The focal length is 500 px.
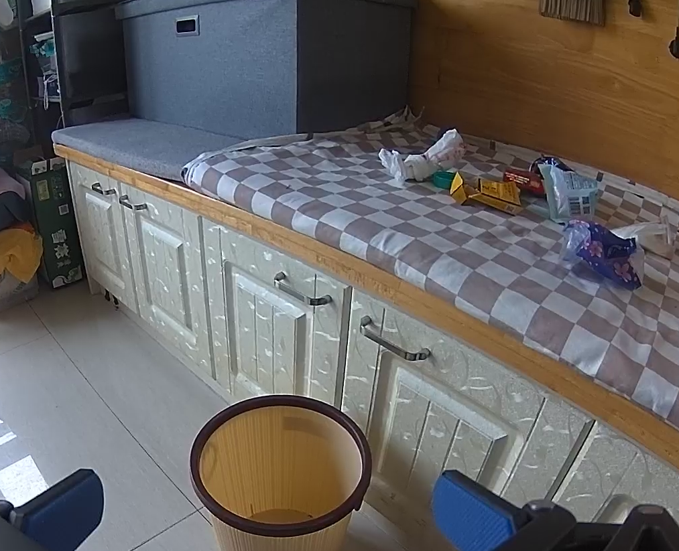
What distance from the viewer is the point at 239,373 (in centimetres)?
95.2

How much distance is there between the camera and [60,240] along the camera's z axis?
1432 millimetres

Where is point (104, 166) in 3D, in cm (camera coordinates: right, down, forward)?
(-51.8, -26.4, 102.7)

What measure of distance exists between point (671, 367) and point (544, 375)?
0.433ft

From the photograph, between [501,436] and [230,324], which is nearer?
[501,436]

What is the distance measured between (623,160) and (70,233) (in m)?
1.535

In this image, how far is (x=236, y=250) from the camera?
32.15 inches

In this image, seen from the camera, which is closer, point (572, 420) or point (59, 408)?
point (572, 420)

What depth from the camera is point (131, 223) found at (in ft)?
3.570

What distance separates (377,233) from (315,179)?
0.670 feet

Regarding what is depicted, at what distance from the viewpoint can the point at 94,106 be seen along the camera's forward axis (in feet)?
4.275

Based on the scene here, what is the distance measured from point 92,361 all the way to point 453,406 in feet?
3.202

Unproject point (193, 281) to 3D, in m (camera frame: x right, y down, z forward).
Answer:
(-0.287, 0.009, 0.962)

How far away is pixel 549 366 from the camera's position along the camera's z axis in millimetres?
447

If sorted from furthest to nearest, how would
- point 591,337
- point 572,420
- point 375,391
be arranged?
point 375,391 > point 572,420 > point 591,337

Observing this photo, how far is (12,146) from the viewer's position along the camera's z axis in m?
1.480

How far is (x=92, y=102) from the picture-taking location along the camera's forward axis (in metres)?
1.290

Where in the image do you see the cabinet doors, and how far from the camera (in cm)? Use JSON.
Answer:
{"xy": [263, 325], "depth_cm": 83.3}

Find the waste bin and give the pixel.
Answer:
[280, 513]
